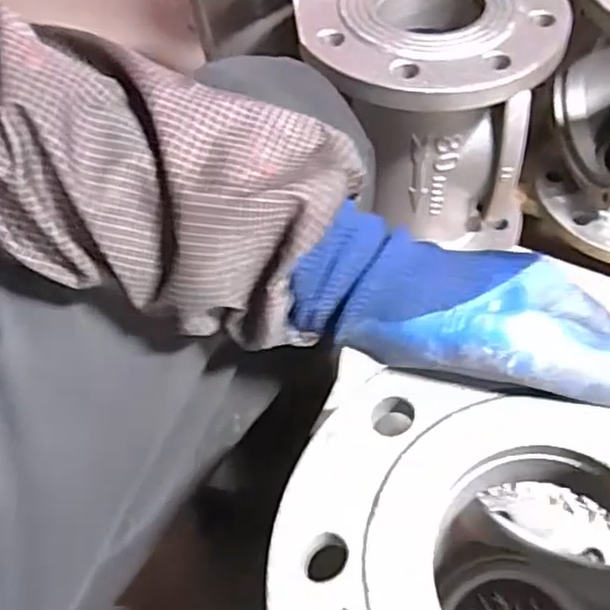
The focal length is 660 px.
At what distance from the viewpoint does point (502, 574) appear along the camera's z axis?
1.242ft

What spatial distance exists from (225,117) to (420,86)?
19.3 cm

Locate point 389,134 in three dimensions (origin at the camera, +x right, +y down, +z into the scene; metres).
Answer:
(0.066, -0.130, 0.509)

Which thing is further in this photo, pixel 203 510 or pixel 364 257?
pixel 203 510

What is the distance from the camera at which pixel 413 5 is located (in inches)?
19.90

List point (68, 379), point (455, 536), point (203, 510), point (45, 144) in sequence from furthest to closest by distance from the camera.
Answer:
point (203, 510)
point (455, 536)
point (68, 379)
point (45, 144)

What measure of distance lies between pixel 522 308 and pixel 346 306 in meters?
0.068

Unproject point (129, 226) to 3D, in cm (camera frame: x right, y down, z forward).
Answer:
(-6.8, -3.1, 27.1)

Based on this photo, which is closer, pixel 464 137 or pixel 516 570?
pixel 516 570

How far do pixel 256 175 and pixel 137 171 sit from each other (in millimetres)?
50

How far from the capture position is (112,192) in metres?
0.268

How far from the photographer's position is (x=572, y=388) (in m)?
0.238

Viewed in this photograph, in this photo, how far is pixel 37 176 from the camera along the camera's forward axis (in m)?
0.272

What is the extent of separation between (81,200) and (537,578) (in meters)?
0.316

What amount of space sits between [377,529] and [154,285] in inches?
5.26

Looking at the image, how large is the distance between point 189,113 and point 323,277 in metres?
0.081

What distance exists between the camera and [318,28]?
0.465 metres

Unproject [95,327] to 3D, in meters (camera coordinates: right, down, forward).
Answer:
(-0.099, 0.011, 0.330)

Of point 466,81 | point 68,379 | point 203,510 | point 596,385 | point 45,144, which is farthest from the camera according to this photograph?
point 203,510

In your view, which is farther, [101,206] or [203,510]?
[203,510]

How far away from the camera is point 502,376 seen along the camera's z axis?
24.6cm

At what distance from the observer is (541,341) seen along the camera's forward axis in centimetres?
23.6

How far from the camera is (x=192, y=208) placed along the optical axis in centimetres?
24.8
